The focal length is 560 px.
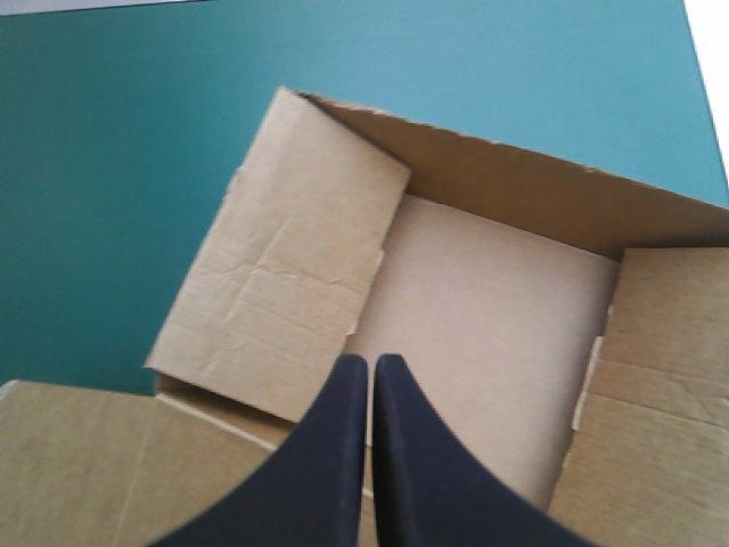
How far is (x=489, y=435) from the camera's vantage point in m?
0.366

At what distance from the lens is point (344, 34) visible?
0.478 metres

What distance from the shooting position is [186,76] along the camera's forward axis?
482mm

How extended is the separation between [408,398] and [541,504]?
305 mm

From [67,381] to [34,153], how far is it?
19.6 cm

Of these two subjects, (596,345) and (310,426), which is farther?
(596,345)

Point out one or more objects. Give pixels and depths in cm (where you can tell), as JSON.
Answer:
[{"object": "creased side wall", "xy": [286, 262]}, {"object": "box floor", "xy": [490, 309], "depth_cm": 39.1}]

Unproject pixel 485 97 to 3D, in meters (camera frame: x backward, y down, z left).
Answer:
(-0.445, -0.118, -0.097)

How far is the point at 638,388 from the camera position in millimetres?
322

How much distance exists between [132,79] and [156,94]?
1.13 inches

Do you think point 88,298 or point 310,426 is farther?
point 88,298

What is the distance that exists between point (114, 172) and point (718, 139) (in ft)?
1.518

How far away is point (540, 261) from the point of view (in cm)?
39.8

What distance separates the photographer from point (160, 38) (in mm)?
498

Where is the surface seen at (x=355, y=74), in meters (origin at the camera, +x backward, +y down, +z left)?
(-0.465, -0.142, 0.006)

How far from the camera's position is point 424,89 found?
45.3 centimetres

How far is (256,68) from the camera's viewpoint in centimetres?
47.7

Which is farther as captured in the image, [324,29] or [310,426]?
[324,29]
